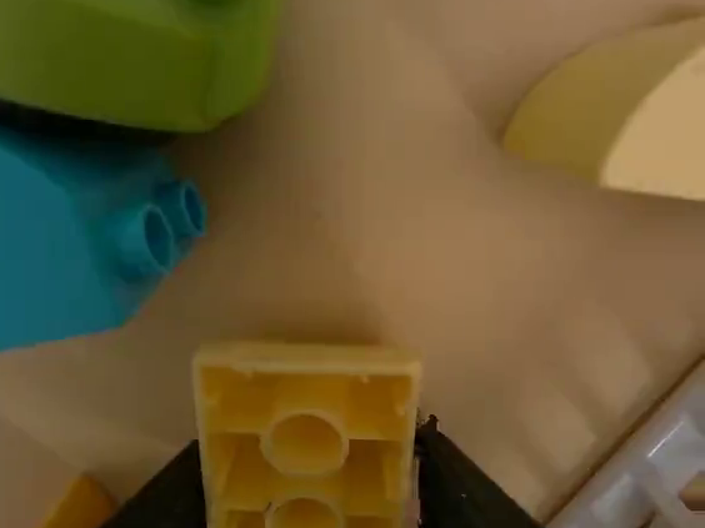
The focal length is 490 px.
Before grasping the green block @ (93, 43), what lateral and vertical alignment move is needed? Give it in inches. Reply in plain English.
Shift it 0.9 inches to the left and 2.9 inches up.
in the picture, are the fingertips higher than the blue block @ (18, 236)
No.
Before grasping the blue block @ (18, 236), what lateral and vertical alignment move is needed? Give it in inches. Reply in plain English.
Shift it 1.3 inches to the left and 2.1 inches up.
